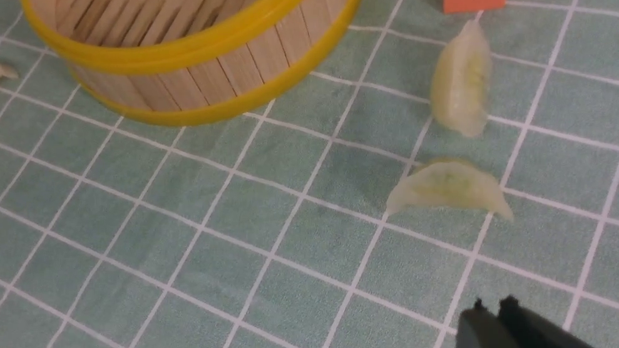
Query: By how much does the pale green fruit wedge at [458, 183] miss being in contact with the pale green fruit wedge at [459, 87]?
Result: 3.1 centimetres.
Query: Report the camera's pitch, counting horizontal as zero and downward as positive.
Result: 59 degrees.
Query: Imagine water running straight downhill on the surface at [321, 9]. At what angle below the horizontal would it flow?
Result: 88 degrees.
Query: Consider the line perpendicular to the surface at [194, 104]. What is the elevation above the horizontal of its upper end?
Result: 3 degrees.
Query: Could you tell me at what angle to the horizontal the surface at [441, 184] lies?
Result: 65 degrees.
